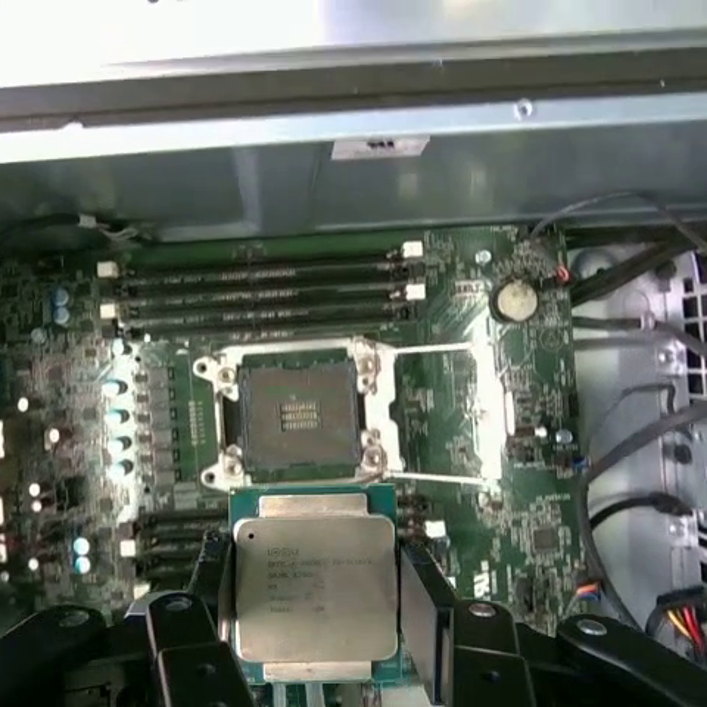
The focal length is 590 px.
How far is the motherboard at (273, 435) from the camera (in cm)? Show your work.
Actual size ≈ 28.7 cm
Opposite edges: (5, 443), (576, 427)
Size in the image = sqrt((576 - 5)^2 + (443 - 427)^2) = 571 px
Depth = focal length * actual size / size in the image = 590 * 28.7 / 571 = 29.7 cm
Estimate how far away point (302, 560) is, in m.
0.153
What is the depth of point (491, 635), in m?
0.098
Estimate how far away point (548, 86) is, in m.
0.149
